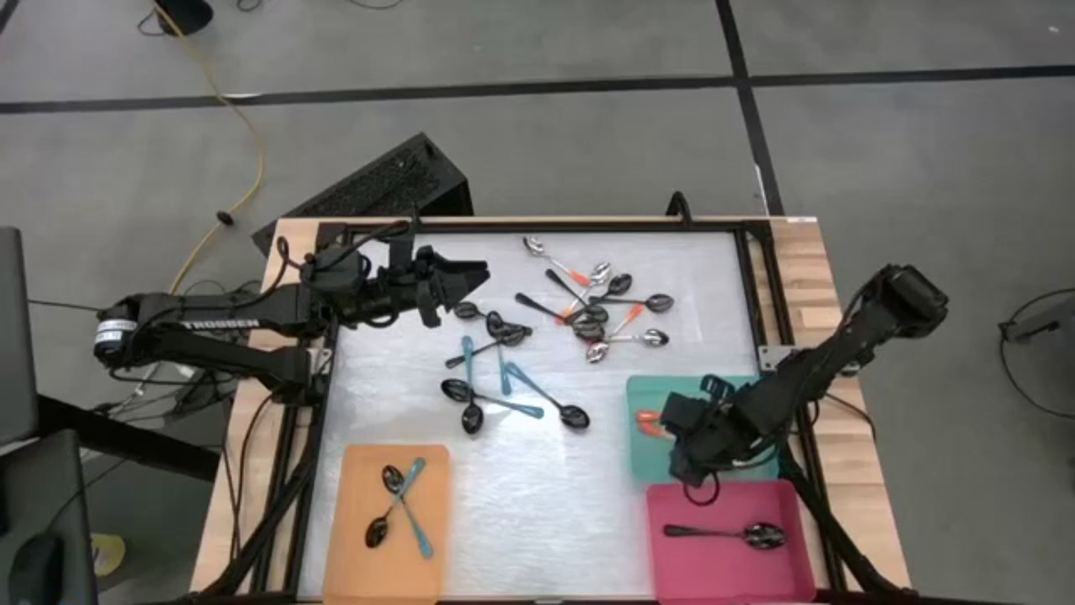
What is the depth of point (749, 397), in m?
0.70
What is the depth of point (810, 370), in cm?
67.9
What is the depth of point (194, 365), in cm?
80.1
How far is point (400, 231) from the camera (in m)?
0.72
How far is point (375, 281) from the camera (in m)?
0.72
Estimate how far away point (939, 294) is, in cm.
67.2
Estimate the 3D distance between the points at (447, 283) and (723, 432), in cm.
42.8
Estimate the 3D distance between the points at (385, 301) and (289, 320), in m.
0.12
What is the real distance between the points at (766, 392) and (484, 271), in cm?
40.5
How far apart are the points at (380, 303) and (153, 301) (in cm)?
28.0
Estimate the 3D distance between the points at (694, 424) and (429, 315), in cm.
44.3
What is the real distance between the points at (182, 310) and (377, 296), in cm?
24.4
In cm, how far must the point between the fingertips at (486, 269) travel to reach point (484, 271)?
2.2
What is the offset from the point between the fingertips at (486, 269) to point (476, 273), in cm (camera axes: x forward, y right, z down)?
-2.7, -1.1, 0.6
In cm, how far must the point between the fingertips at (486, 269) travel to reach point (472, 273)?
3.3
